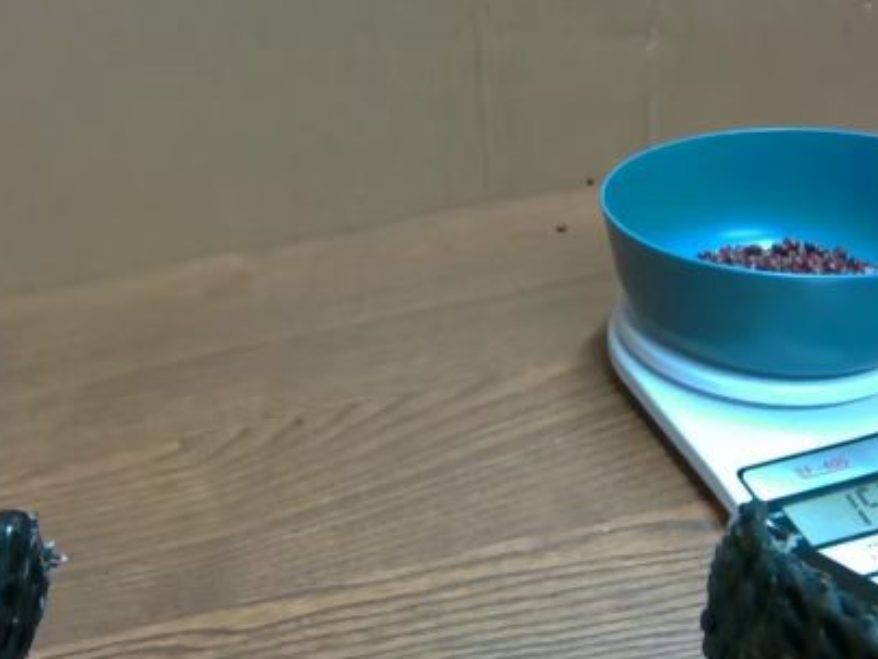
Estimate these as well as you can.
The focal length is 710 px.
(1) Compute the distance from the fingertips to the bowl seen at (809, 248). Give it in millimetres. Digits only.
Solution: 377
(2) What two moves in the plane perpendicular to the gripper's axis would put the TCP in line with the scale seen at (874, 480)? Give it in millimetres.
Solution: 194 to the right and 114 down
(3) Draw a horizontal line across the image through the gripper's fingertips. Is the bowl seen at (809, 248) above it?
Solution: yes
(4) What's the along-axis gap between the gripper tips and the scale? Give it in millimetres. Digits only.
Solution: 150
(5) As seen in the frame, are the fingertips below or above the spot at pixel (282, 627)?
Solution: above
